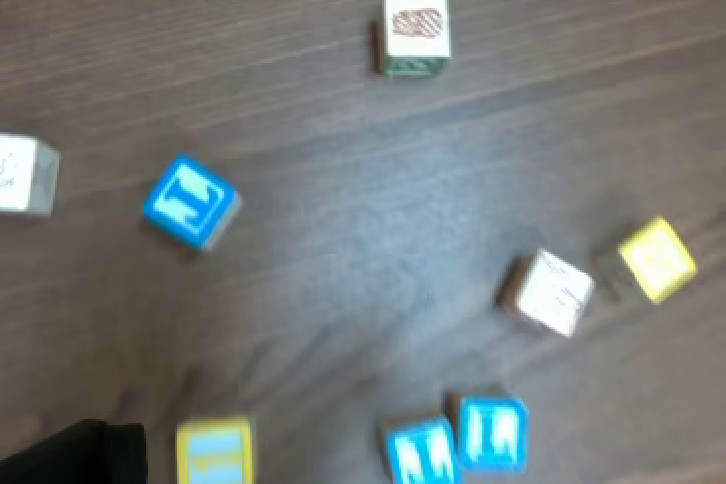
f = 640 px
Which direction should a lid resting on the white cube seen at column 0, row 174 be shifted in the image to cover the blue cube seen at column 189, row 201 instead, right or left? Return JSON.
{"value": "right"}
If the two vertical halves of the frame changed places, would the blue cube seen at column 189, row 201 be found to the right of the centre line? Return JSON.
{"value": "yes"}
